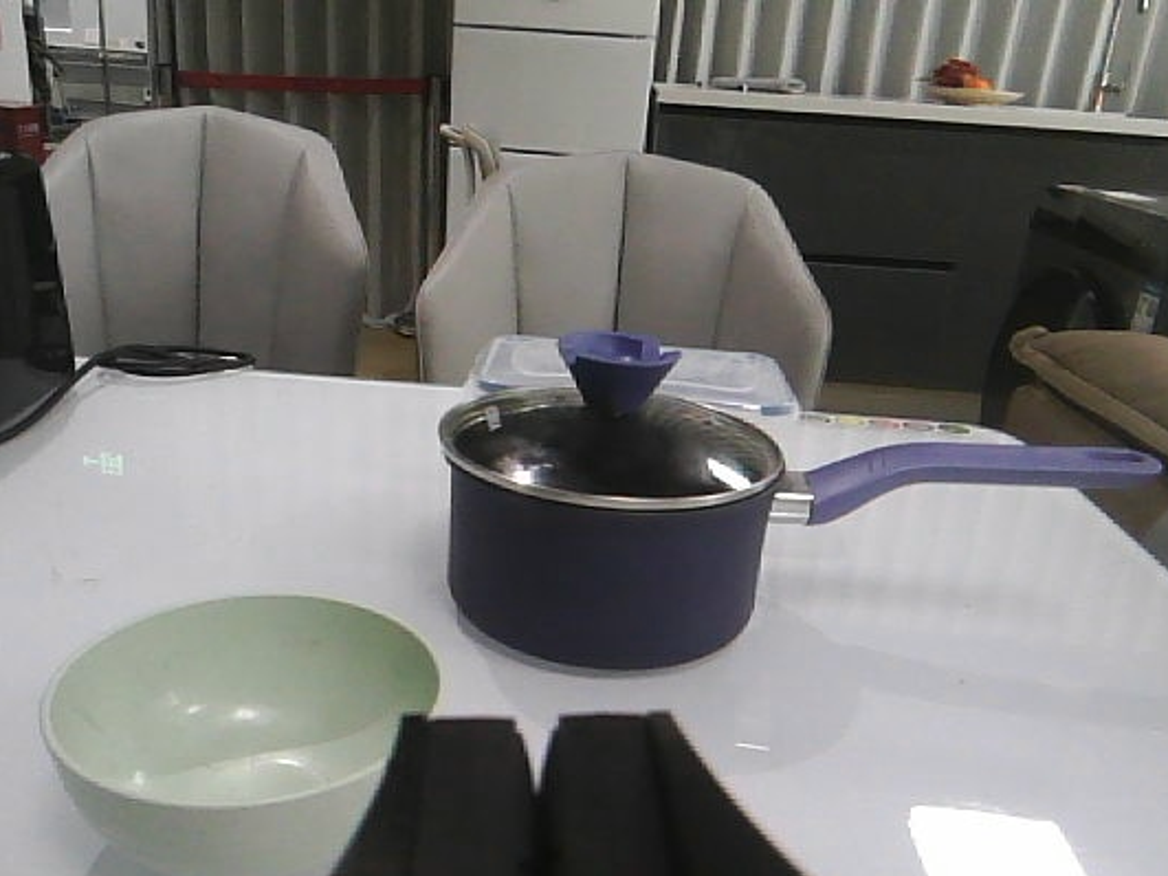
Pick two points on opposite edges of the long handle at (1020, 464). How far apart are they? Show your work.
Real span ≈ 15.6 cm
Endpoints: (811, 489), (1136, 451)
Span in pixels = √((1136 − 811)² + (489 − 451)²) = 327 px
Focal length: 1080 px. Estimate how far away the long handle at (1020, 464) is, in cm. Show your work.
Depth = focal length × real span ÷ span in pixels = 1080 × 15.6 ÷ 327 = 51.5 cm
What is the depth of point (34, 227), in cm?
76.1
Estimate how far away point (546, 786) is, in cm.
10.3
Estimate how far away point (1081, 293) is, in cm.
191.9
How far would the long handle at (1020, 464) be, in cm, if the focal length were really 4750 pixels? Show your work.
Depth = focal length × real span ÷ span in pixels = 4750 × 15.6 ÷ 327 = 226.6 cm
